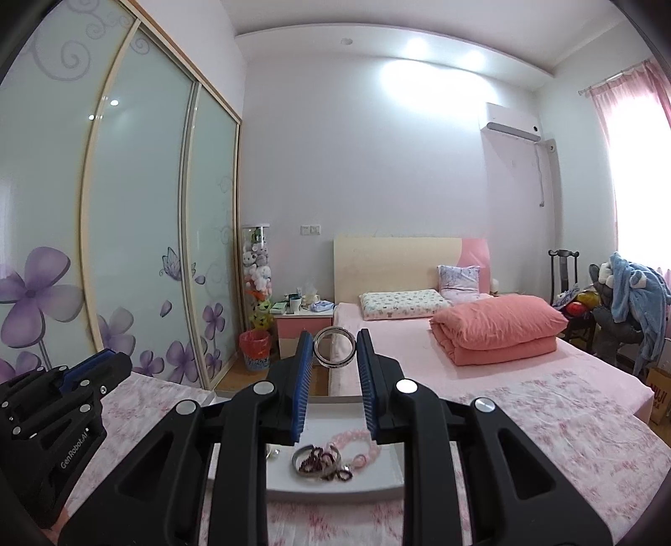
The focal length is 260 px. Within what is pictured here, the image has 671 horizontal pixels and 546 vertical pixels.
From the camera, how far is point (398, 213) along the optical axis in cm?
223.3

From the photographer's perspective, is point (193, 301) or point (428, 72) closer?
point (193, 301)

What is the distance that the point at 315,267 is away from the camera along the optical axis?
2301 millimetres

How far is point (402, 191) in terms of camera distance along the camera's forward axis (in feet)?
7.256

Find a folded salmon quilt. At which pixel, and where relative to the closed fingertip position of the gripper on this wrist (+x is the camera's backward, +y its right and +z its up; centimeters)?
(498, 331), offset (-88.7, 76.5, -23.9)

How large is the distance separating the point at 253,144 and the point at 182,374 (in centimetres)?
205.8

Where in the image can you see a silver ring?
[334,347]

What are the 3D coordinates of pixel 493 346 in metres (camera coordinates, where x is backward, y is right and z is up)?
(-1.010, 0.737, -0.344)

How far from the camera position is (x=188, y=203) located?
1399 mm

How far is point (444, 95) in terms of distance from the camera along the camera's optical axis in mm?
2071

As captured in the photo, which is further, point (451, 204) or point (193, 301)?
point (451, 204)

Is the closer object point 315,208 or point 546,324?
point 546,324

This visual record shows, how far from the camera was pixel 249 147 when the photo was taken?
2186 millimetres

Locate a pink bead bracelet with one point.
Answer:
(360, 445)

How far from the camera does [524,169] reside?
2.137 m

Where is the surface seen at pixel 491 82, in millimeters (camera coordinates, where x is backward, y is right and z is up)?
(-2006, 1846, 2253)

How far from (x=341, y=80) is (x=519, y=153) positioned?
2.089 metres

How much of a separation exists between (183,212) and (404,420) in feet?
5.507

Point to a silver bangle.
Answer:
(317, 460)

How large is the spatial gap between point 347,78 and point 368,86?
23.5 cm

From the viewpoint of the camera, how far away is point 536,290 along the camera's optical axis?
228.3 centimetres
